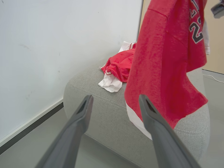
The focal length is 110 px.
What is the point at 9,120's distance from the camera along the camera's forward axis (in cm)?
51.7

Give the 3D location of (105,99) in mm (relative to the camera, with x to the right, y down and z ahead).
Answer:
(-21, 55, 390)

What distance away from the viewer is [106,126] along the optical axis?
394 mm

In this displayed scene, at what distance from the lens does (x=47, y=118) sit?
0.70m

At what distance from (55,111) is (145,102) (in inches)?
30.53

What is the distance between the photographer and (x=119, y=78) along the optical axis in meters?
0.41

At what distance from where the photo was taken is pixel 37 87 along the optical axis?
597mm

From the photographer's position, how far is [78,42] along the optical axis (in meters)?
0.75

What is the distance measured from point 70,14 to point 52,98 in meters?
0.50

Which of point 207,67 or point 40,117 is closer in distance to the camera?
point 40,117

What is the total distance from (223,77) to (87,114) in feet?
5.59

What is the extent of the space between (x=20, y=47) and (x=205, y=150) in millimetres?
766

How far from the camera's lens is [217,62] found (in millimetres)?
1264

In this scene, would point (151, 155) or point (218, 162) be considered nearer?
point (151, 155)

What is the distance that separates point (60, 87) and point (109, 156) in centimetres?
49.9

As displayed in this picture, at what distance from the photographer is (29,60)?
0.53m

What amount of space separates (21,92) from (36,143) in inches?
10.85

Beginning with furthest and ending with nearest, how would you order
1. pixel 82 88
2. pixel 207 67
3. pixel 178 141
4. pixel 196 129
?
1. pixel 207 67
2. pixel 82 88
3. pixel 196 129
4. pixel 178 141

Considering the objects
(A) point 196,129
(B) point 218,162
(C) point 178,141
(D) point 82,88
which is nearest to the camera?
(C) point 178,141

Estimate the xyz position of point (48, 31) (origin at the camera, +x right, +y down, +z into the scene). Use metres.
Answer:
(-0.311, -0.258, 0.565)

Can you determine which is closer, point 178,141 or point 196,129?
point 178,141

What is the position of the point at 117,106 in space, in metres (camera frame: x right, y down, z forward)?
(0.020, 0.073, 0.370)

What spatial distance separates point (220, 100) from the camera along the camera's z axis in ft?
2.94
